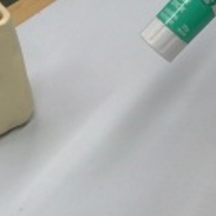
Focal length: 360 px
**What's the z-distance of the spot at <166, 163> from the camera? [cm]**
Depth: 29.2 cm.

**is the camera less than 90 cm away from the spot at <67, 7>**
yes

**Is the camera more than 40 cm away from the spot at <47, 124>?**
no

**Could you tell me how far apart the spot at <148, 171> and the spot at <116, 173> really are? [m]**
Estimated: 0.024 m.

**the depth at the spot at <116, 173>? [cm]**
About 28.9 cm from the camera.

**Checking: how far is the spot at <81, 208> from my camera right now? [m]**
Depth: 0.268 m.

